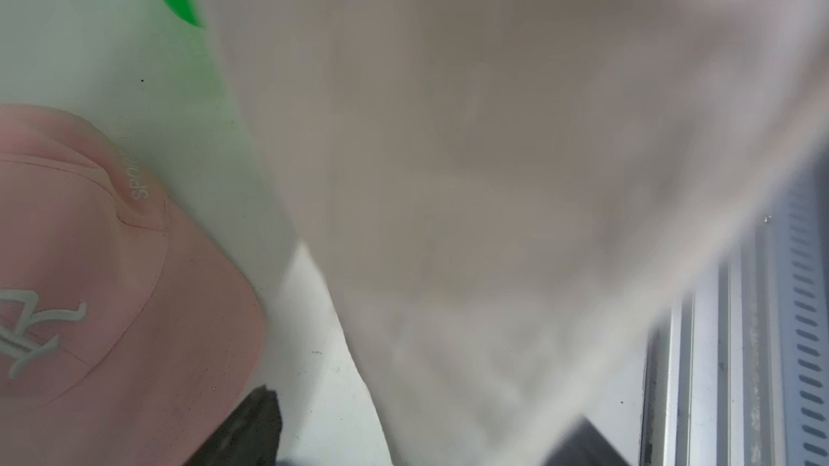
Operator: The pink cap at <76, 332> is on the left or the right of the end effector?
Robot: Left.
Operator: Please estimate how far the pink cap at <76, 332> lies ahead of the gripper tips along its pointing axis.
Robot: 8.5 centimetres.
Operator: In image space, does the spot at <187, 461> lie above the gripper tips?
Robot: No.
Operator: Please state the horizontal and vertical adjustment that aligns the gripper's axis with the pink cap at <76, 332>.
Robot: Left by 18.1 centimetres and down by 6.7 centimetres.
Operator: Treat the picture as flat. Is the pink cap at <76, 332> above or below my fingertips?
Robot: Above.
